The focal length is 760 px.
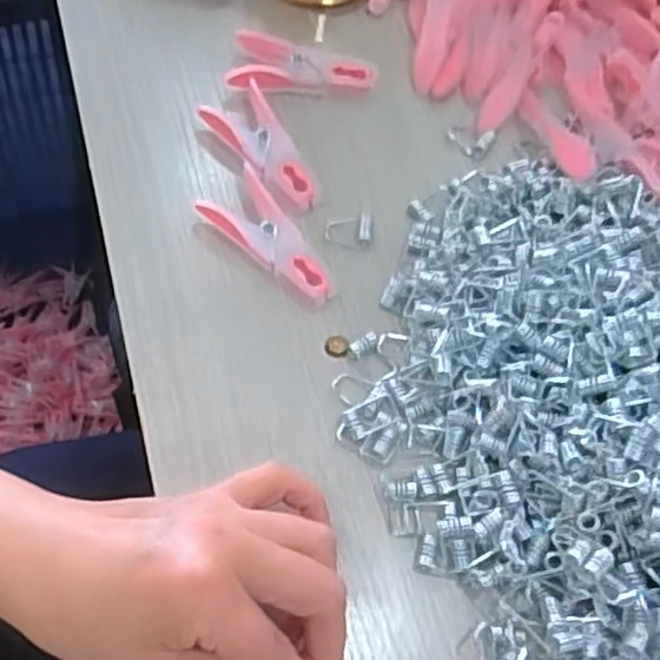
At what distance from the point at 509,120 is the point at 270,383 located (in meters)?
0.198

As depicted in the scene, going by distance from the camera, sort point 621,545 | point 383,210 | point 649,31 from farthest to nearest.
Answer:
point 649,31, point 383,210, point 621,545

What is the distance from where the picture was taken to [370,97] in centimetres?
43.9

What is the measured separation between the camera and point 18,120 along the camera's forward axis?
1112mm

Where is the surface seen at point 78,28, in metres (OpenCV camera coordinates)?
(-0.155, -0.178, 0.476)

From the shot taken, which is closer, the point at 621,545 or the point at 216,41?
the point at 621,545

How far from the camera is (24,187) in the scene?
3.895ft

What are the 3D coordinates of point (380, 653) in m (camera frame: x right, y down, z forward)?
(0.020, 0.128, 0.289)

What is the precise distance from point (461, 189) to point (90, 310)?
0.858 metres

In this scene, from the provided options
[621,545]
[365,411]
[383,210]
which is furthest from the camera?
[383,210]

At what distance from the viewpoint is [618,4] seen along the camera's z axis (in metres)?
0.463

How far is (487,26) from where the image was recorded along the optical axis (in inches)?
18.12

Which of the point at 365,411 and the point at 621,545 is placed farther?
the point at 365,411

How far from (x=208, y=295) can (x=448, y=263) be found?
11.4 centimetres

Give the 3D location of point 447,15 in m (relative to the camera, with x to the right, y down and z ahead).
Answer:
(0.057, -0.161, 0.455)

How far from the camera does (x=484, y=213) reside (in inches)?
15.62

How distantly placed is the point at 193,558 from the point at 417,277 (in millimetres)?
187

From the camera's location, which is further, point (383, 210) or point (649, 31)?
point (649, 31)

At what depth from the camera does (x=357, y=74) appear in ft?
1.443

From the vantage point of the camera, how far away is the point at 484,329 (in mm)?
352

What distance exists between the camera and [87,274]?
1203 millimetres

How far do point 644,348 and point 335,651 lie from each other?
0.583ft

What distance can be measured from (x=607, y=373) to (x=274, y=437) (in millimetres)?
138
